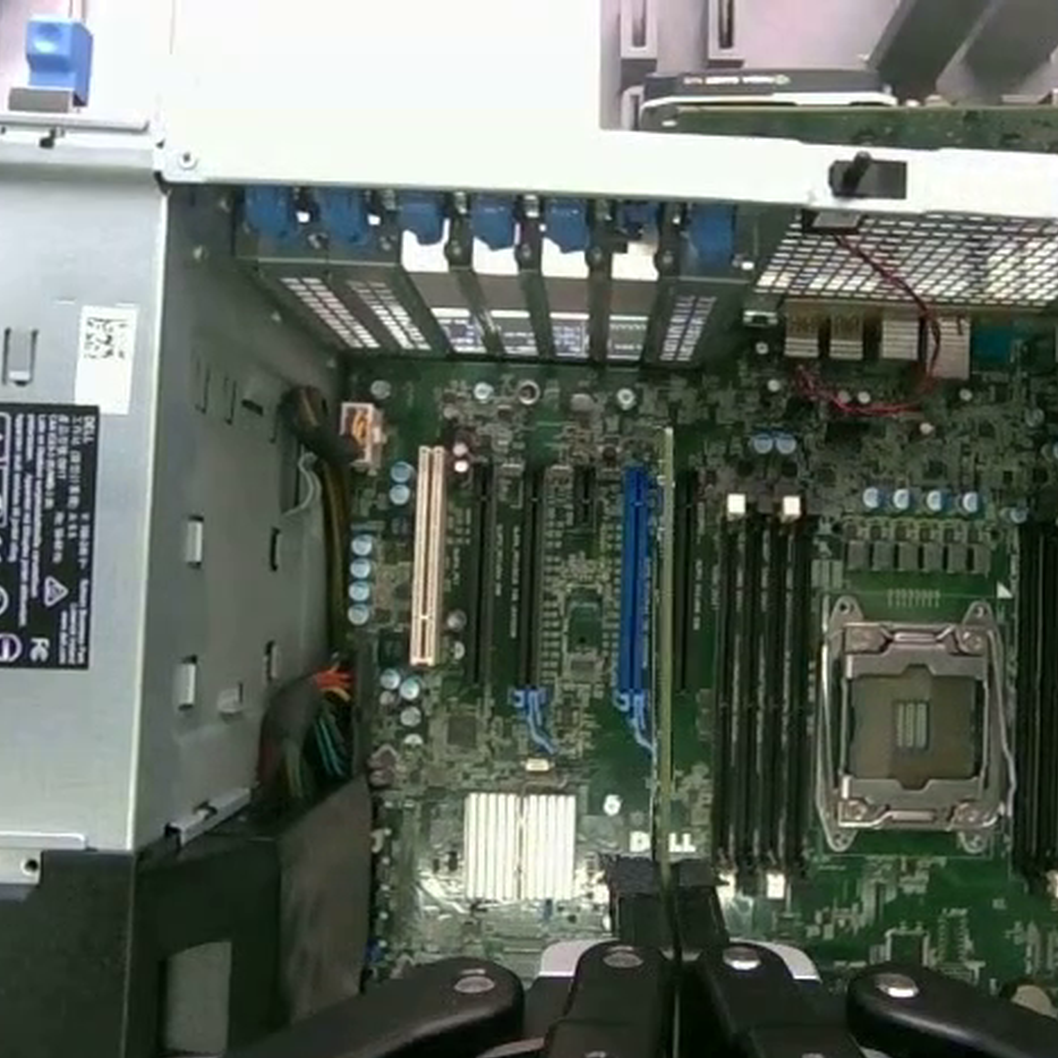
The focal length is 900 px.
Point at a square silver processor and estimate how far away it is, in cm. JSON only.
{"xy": [916, 748], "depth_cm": 36.2}
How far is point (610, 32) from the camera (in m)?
0.39
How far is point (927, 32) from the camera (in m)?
0.35
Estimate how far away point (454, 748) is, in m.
0.36
